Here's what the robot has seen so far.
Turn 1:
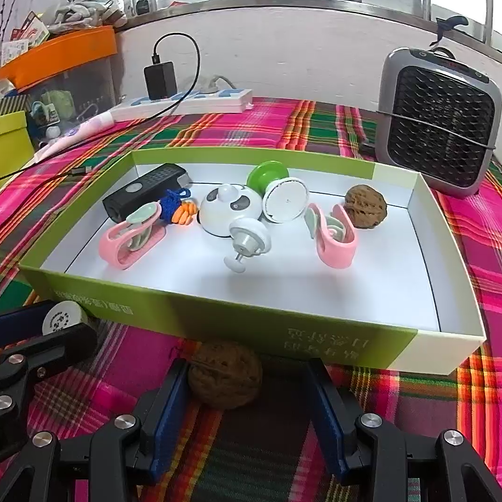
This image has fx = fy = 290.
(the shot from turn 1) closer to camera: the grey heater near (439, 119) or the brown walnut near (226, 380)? The brown walnut
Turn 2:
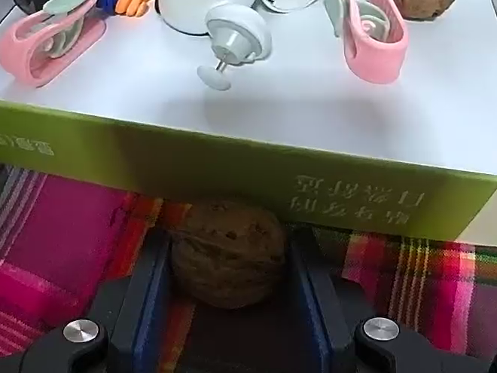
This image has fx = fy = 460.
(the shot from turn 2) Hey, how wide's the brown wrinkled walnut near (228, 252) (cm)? 2.9 centimetres
